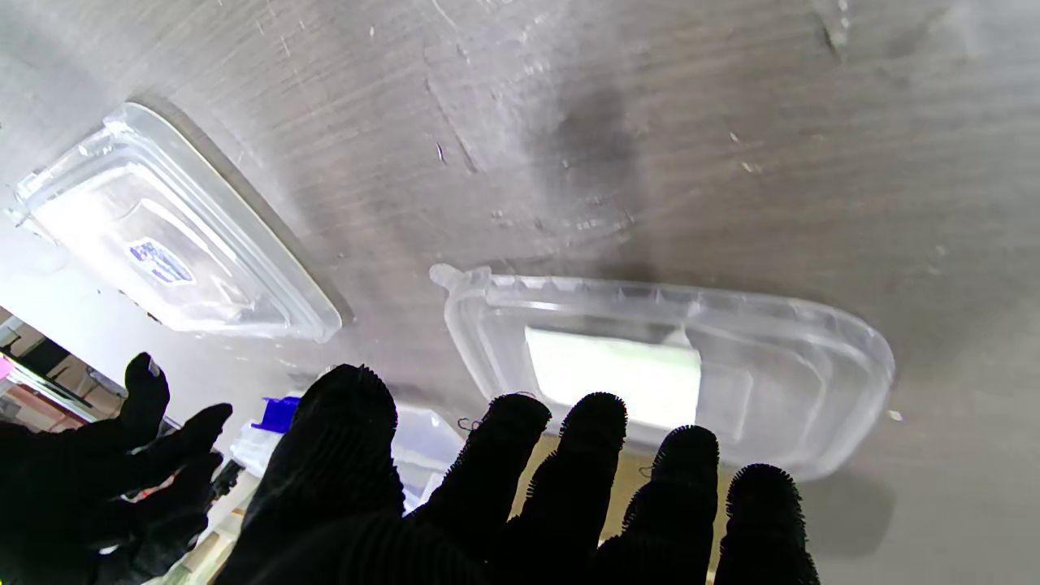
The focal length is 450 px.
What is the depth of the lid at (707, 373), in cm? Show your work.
Actual size: about 18.2 cm
Edge pixels: (448, 327), (883, 404)
Apparent size = sqrt((883 - 448)^2 + (404 - 327)^2) = 442 px
Distance from the camera = focal length * actual size / apparent size = 450 * 18.2 / 442 = 18.5 cm
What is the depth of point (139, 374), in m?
0.251
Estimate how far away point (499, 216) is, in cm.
16.2
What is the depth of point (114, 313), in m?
0.479
